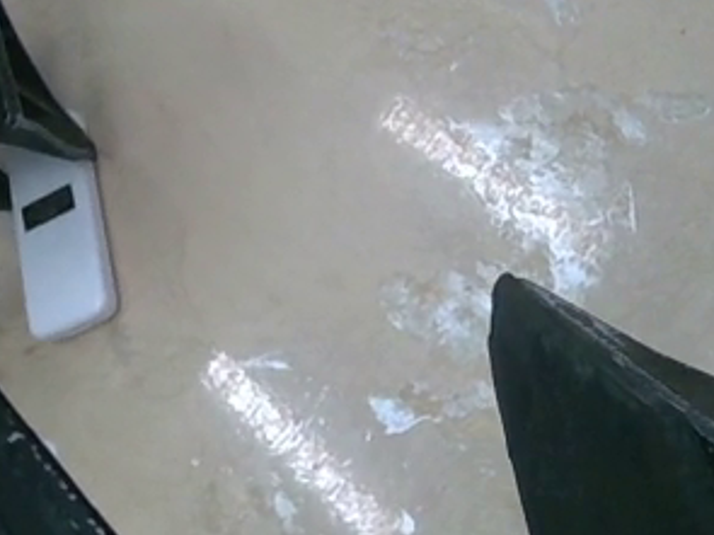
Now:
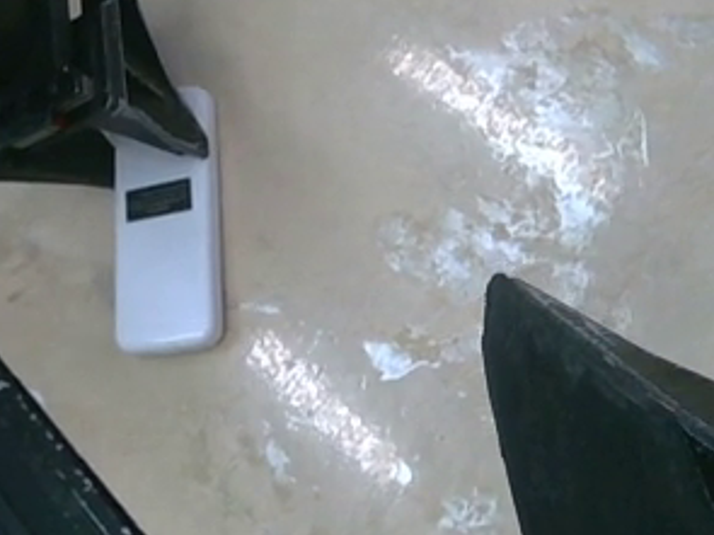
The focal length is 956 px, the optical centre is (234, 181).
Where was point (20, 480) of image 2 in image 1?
[34, 529]
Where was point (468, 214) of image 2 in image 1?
[467, 276]
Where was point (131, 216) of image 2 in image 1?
moved
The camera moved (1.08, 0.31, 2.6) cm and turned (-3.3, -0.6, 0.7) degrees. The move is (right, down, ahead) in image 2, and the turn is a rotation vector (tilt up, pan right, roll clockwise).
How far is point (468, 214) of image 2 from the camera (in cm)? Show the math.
In image 1: (467, 276)
Lens distortion: small
Without the rotation = (467, 276) rotated by (3.3, 0.6, -0.7) degrees = (477, 218)
Parallax in x = 477 - 468 = 9 px, too small to triangulate
Depth by eye: about 41.6 cm
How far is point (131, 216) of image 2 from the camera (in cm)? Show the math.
In image 1: it moved, so can't triangulate
Depth by eye: about 47.7 cm
